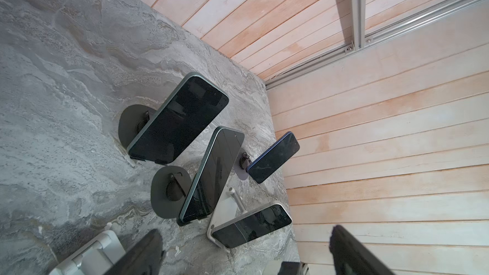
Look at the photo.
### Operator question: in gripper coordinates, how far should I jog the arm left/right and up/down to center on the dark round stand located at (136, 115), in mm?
176 mm left, 27 mm down.

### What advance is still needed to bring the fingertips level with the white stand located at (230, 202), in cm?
26.9 cm.

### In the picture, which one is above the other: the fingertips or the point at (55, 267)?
The fingertips.

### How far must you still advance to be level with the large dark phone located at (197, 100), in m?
0.170 m.

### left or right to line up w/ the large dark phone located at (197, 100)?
Left.

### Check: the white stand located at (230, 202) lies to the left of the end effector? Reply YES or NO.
YES.

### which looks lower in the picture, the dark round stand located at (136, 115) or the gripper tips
The gripper tips.

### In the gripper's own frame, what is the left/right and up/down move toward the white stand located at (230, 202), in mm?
34 mm left, 257 mm down.

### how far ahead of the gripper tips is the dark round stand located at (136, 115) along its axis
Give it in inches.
8.8 in.

